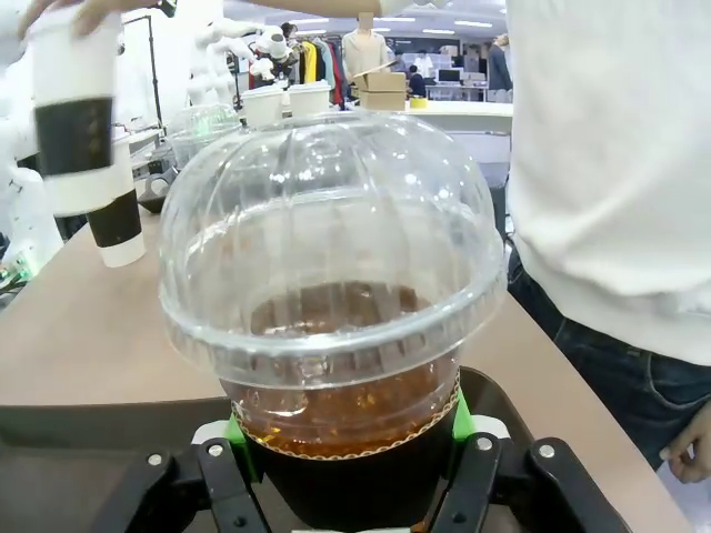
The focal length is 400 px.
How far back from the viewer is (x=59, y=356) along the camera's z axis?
0.298 meters

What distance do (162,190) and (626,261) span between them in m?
0.765

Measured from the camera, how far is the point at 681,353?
0.896 feet

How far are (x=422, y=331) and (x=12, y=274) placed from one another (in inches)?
38.93

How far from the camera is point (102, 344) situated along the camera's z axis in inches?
12.39

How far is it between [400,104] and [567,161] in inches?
62.55

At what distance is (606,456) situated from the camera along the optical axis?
0.630ft

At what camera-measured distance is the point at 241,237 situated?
0.086 metres

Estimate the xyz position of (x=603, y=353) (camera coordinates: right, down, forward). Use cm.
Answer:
(24.4, 7.5, 34.1)

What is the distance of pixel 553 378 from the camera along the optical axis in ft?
0.848

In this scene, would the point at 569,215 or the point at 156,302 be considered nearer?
the point at 569,215

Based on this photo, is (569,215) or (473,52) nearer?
(569,215)

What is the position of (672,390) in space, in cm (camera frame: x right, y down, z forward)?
(30.4, 10.9, 29.0)

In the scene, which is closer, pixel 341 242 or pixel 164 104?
pixel 341 242

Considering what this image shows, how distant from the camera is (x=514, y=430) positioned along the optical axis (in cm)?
19.8

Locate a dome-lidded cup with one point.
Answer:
(333, 333)

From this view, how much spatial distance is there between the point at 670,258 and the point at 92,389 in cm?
47.8

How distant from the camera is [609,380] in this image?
0.340 m
